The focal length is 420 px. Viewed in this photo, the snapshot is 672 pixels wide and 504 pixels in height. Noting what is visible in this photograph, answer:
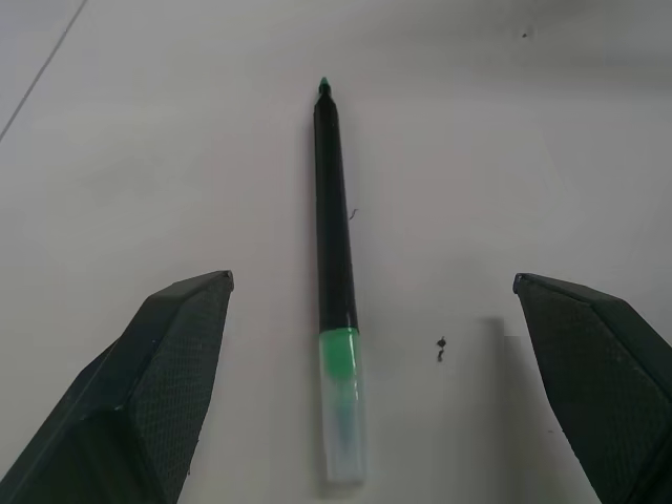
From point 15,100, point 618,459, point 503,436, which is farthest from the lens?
point 15,100

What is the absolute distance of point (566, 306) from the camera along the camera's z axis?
0.08 metres

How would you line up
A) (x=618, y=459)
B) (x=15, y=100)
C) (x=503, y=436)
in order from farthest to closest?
1. (x=15, y=100)
2. (x=503, y=436)
3. (x=618, y=459)

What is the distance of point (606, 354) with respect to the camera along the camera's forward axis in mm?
68

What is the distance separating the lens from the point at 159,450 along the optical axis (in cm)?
6.3

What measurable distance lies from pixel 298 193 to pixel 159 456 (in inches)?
3.65

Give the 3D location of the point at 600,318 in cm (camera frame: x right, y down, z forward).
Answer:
(4.5, 1.1, 7.0)

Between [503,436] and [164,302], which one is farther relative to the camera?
[503,436]

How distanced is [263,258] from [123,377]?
0.07 metres

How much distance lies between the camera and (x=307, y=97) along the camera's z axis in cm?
16.2

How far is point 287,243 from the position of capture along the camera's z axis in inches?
5.10

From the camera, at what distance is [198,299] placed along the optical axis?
8.1 centimetres

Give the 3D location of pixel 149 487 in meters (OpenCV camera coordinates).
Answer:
(-0.028, 0.035, 0.062)

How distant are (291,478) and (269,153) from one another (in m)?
0.10

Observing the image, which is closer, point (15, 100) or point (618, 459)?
point (618, 459)

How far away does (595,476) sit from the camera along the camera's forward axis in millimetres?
71

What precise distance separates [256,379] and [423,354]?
1.72 inches

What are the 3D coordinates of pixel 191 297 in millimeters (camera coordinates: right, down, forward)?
(-27, 8, 78)

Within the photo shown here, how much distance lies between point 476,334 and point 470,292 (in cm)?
1.2

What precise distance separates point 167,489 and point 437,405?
0.204 ft

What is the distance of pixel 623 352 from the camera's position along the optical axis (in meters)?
0.06

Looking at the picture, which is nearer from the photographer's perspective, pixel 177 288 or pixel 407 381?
pixel 177 288

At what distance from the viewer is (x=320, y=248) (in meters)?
0.12
